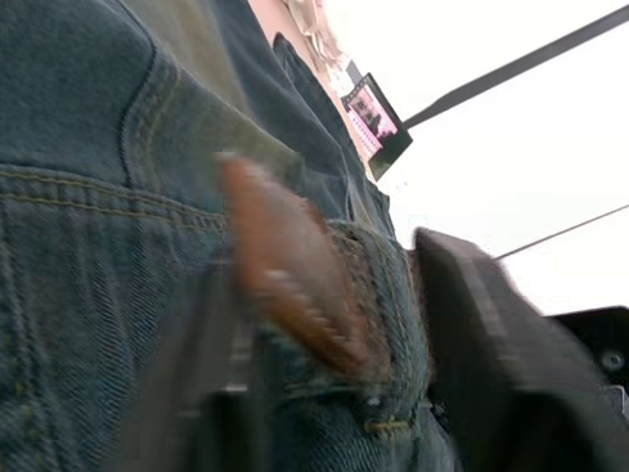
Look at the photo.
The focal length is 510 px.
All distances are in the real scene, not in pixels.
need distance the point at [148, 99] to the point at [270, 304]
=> 0.12 m
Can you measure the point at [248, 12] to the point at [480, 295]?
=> 0.37 m
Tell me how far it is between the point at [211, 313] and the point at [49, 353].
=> 0.04 m
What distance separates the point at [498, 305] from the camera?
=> 0.07 m
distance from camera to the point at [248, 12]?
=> 0.38 m
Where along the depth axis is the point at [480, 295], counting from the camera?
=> 0.07 m
